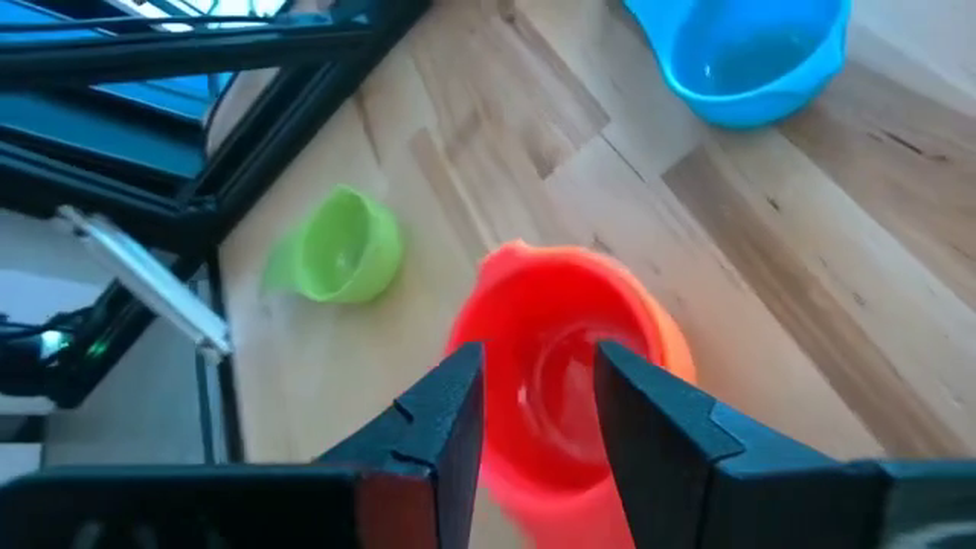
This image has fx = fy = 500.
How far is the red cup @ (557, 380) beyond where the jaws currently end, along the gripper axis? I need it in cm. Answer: about 7.1 centimeters
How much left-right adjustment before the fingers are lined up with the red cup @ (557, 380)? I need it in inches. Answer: 0.5 inches to the right
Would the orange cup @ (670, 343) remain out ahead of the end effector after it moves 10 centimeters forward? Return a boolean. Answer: false
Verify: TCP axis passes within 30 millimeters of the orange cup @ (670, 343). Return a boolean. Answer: false
